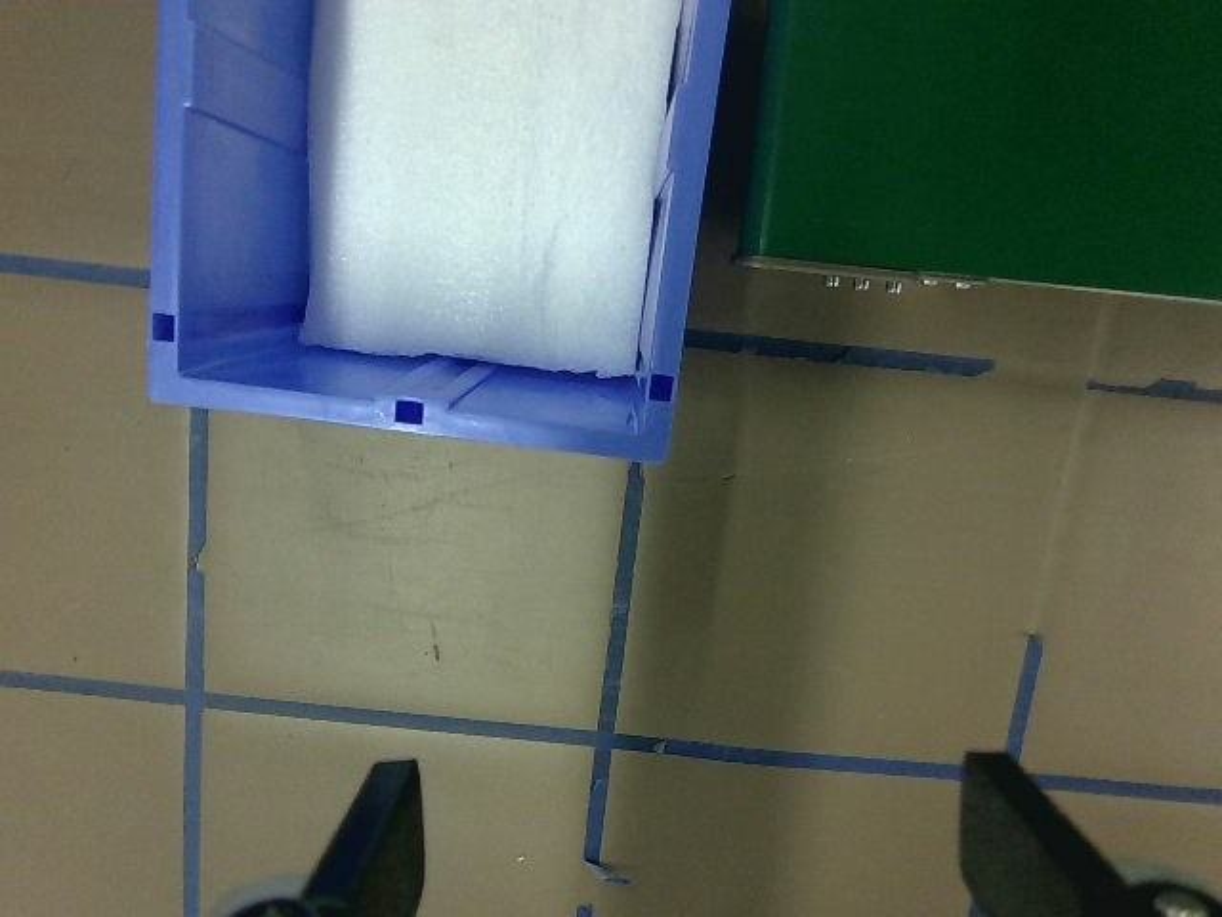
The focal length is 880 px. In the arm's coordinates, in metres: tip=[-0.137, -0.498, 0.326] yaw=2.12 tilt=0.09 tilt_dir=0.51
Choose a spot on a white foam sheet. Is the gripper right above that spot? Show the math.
White foam sheet: pixel (485, 132)
Where the gripper would land: (641, 449)
Gap right in the picture ≈ -0.074 m
Gap up in the picture ≈ 0.159 m
Picture right, in the arm's axes = (cos(yaw), sin(yaw)) = (cos(2.12), sin(2.12)) = (-0.522, 0.853)
Picture up, in the arm's axes = (-sin(yaw), cos(yaw)) = (-0.853, -0.522)
Move = gap right × picture right + gap up × picture up = -0.074 × (-0.522, 0.853) + 0.159 × (-0.853, -0.522) = (-0.097, -0.146) m
Target = tip + move = (-0.137, -0.498) + (-0.097, -0.146) = (-0.234, -0.644) m
Distance to move = √((-0.097)² + (-0.146)²) = 0.175 m
Lined up (within 0.02 m)? 0.175 ≥ 0.02, so no
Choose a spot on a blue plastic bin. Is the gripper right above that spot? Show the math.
Blue plastic bin: pixel (231, 211)
Where the gripper would land: (641, 449)
Gap right in the picture ≈ -0.170 m
Gap up in the picture ≈ 0.119 m
Picture right, in the arm's axes = (cos(yaw), sin(yaw)) = (cos(2.12), sin(2.12)) = (-0.522, 0.853)
Picture up, in the arm's axes = (-sin(yaw), cos(yaw)) = (-0.853, -0.522)
Move = gap right × picture right + gap up × picture up = -0.170 × (-0.522, 0.853) + 0.119 × (-0.853, -0.522) = (-0.013, -0.207) m
Target = tip + move = (-0.137, -0.498) + (-0.013, -0.207) = (-0.150, -0.705) m
Distance to move = √((-0.013)² + (-0.207)²) = 0.207 m
Lined up (within 0.02 m)? 0.207 ≥ 0.02, so no
